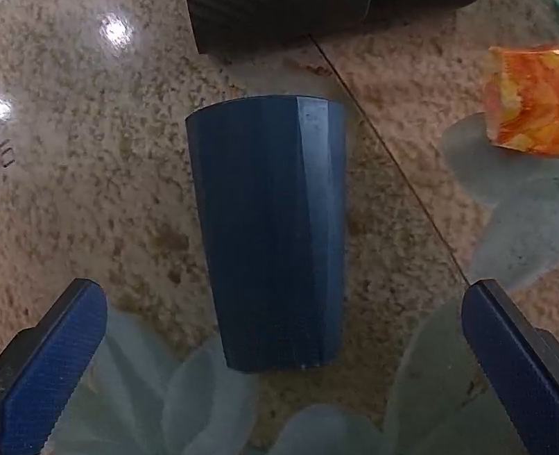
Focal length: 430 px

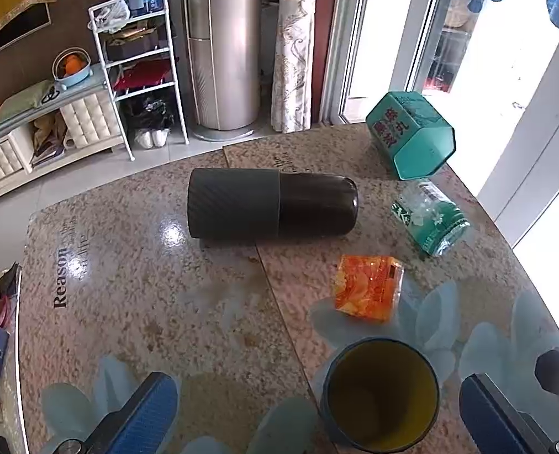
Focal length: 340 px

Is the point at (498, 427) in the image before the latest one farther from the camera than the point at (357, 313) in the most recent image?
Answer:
No
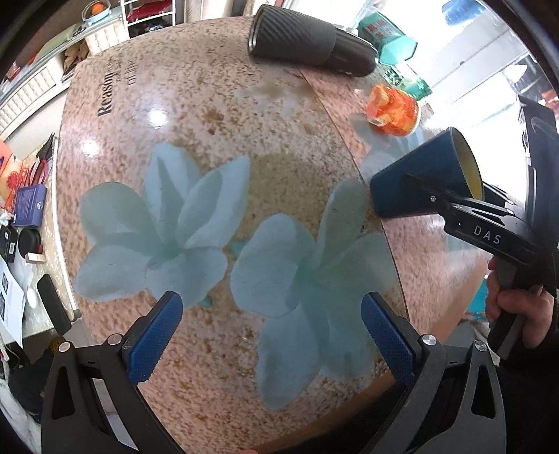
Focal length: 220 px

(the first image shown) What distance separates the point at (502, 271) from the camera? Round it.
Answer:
23 cm
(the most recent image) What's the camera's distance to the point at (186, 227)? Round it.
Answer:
17 cm
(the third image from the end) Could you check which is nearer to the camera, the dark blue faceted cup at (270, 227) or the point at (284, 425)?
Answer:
The dark blue faceted cup at (270, 227)
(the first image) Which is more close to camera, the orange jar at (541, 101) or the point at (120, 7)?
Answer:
The orange jar at (541, 101)
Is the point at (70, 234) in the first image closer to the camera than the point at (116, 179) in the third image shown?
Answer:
No
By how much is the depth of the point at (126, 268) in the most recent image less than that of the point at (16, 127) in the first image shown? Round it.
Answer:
10 cm
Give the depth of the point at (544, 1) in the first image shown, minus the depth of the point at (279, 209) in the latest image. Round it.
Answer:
5 cm
